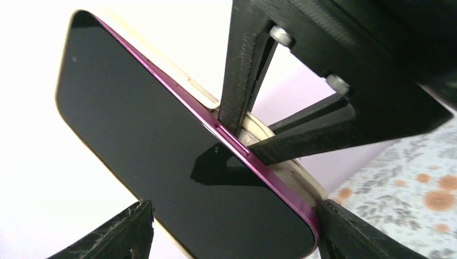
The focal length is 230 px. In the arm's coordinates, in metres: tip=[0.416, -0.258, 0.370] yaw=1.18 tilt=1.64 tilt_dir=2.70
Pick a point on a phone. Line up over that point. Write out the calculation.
Phone: at (230, 212)
Spot straight below the gripper: (249, 231)
Error right in the picture ≈ -0.004 m
Error up in the picture ≈ 0.007 m
Picture right, in the arm's axes = (cos(yaw), sin(yaw)) = (cos(1.18), sin(1.18)) = (0.381, 0.925)
Picture up, in the arm's axes = (-sin(yaw), cos(yaw)) = (-0.925, 0.381)
Move = error right × picture right + error up × picture up = -0.004 × (0.381, 0.925) + 0.007 × (-0.925, 0.381) = (-0.008, -0.001) m
New position = tip + move = (0.416, -0.258) + (-0.008, -0.001) = (0.408, -0.259) m
Length of the move = √((-0.008)² + (-0.001)²) = 0.008 m
Lined up to begin with (within 0.02 m)? 0.008 < 0.02, so yes
